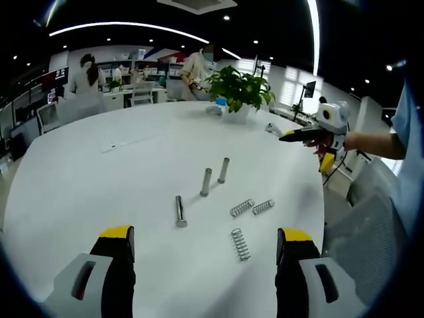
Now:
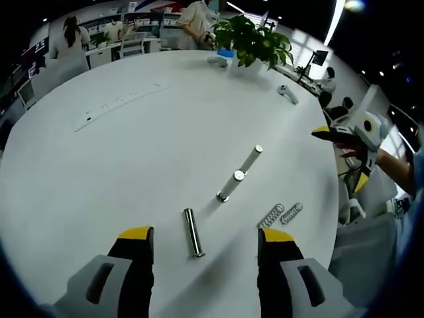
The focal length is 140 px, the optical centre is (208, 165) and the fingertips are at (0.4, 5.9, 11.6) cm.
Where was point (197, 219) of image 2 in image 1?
[183, 204]
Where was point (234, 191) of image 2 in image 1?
[215, 190]
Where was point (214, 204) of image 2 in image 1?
[197, 197]
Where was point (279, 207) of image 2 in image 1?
[250, 201]
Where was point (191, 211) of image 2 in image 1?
[179, 197]
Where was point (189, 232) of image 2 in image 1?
[177, 208]
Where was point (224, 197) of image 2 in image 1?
[205, 193]
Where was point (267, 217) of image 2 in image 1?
[239, 205]
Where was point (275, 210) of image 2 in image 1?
[247, 202]
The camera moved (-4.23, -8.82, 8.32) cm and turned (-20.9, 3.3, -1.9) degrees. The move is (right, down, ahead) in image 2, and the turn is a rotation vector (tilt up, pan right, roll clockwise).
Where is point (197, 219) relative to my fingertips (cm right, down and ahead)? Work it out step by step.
In image 1: (183, 204)
Lens distortion: small
Without the rotation = (183, 204) rotated by (20.9, -3.3, 1.9) degrees = (175, 151)
Parallax in y = 151 - 219 = -68 px
Pixels from centre = 151 - 165 = -14 px
Depth = (focal length * move down - pixels from centre * move ahead) / parallax = (140 * (-8.82) - (-14) * 8.32) / (-68) = (-1234.8 - (-116.48)) / (-68) = -1118.32 / (-68) = 16.4 cm
Right of the camera ~ -1.4 cm
Down from the camera ~ 6.7 cm
Offset = (right, down, depth) - fingertips = (-1.4, 6.7, 16.4) - (0.4, 5.9, 11.6) = (-1.8, 0.8, 4.8) cm
Between the fingers? no
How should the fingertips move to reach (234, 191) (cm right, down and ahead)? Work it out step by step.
In image 1: (215, 190)
Lens distortion: small
Without the rotation = (215, 190) rotated by (20.9, -3.3, 1.9) degrees = (207, 138)
Parallax in y = 138 - 191 = -53 px
Pixels from centre = 138 - 165 = -27 px
Depth = (focal length * move down - pixels from centre * move ahead) / parallax = (140 * (-8.82) - (-27) * 8.32) / (-53) = (-1234.8 - (-224.64)) / (-53) = -1010.16 / (-53) = 19.1 cm
Right of the camera ~ 3.7 cm
Down from the camera ~ 3.7 cm
Offset = (right, down, depth) - fingertips = (3.7, 3.7, 19.1) - (0.4, 5.9, 11.6) = (3.3, -2.2, 7.5) cm
Between the fingers? no
